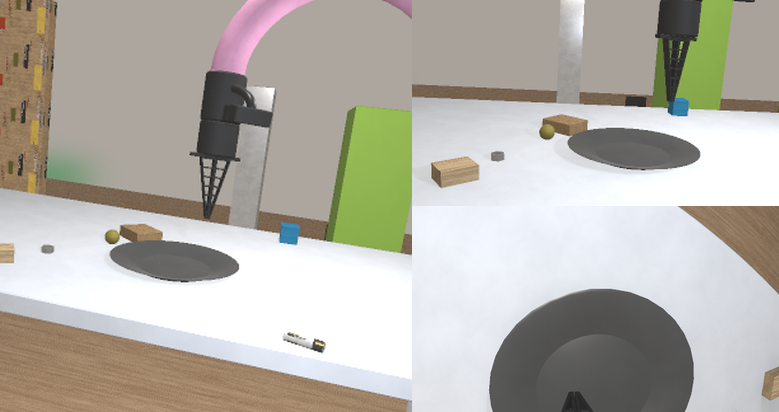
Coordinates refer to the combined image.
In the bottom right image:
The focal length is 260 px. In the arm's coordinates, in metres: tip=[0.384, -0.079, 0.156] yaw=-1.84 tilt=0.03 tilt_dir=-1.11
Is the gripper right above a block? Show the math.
Block: at (777, 381)
Where the gripper would land: (565, 353)
Offset right in the image: about 0.309 m
Offset up in the image: about -0.066 m
Image right, in the arm's axes = (cos(yaw), sin(yaw)) = (cos(-1.84), sin(-1.84)) = (-0.266, -0.964)
Image up, in the arm's axes = (-sin(yaw), cos(yaw)) = (0.964, -0.266)
Move = offset right * image right + offset up * image up = 0.309 * (-0.266, -0.964) + (-0.066) * (0.964, -0.266) = (-0.146, -0.280) m
Target = tip + move = (0.384, -0.079) + (-0.146, -0.280) = (0.238, -0.359) m
Distance to move = sqrt((-0.146)^2 + (-0.280)^2) = 0.316 m
Lined up (within 0.02 m)? 0.316 >= 0.02, so no
